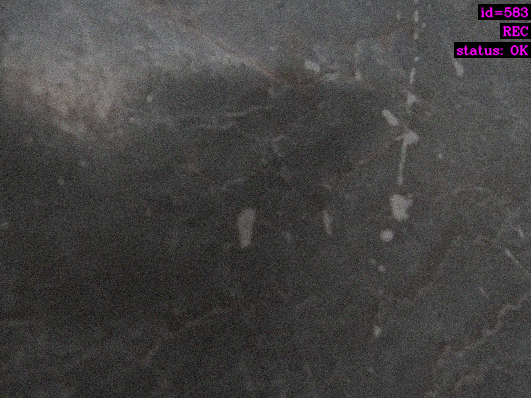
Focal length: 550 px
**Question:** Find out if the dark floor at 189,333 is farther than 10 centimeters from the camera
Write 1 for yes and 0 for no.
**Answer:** 0

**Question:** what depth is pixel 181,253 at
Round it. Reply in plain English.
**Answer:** Its depth is about 9 centimeters.

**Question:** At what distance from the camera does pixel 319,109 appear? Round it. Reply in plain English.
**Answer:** About 12 centimeters from the camera.

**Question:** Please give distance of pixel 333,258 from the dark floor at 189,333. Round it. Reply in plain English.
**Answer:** They're about 3 centimeters apart.

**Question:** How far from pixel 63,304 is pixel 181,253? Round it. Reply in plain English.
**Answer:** About 2 centimeters apart.

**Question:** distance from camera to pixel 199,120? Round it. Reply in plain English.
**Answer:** I'd say 10 centimeters.

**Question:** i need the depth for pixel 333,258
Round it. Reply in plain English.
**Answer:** About 10 centimeters.

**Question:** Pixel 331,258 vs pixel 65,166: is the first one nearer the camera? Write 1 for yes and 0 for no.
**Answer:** 0

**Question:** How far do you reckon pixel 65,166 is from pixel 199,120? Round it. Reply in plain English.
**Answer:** Roughly 3 centimeters.

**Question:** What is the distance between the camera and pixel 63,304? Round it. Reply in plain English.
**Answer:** Depth: 8 centimeters.

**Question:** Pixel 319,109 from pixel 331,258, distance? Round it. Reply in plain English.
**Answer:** That's roughly 3 centimeters.

